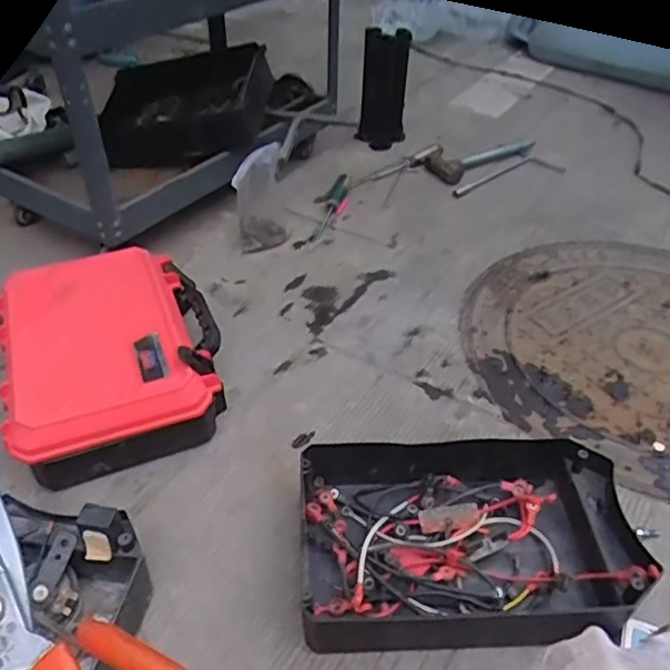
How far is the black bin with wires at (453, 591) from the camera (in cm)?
71.8
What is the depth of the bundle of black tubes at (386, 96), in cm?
145.3
